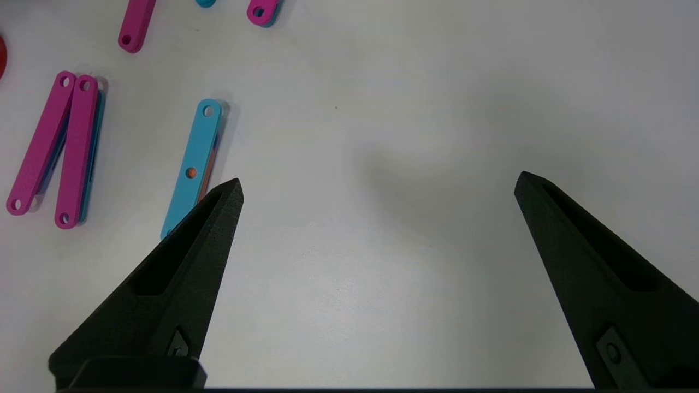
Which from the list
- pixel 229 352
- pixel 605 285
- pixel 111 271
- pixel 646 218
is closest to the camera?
pixel 605 285

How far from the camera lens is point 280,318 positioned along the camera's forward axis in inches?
10.51

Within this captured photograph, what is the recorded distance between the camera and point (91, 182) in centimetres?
30.1

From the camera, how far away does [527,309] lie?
0.24m

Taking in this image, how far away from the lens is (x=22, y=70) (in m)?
0.32

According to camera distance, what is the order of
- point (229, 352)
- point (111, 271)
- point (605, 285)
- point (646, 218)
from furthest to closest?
point (111, 271)
point (229, 352)
point (646, 218)
point (605, 285)

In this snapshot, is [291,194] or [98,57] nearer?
[291,194]

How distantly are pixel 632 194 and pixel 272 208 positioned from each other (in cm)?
25.4

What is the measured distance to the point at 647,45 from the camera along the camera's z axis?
24.3 centimetres

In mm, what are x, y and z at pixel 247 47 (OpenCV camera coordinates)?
(-85, -125, 287)

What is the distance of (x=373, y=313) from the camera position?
0.26 meters

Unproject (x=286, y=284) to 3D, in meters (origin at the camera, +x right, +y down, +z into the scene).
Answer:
(-0.050, 0.063, 0.268)

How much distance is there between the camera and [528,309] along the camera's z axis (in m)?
0.24

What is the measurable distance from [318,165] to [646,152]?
0.23m

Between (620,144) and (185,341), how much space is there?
283 millimetres

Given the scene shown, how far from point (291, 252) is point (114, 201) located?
0.16 metres

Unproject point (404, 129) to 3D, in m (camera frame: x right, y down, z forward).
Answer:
(0.039, -0.053, 0.263)

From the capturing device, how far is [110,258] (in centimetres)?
29.3

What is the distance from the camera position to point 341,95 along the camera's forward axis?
0.27 m

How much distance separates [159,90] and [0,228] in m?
0.19

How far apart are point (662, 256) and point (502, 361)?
0.13 meters

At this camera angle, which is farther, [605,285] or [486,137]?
[486,137]

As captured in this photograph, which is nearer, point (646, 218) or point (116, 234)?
point (646, 218)
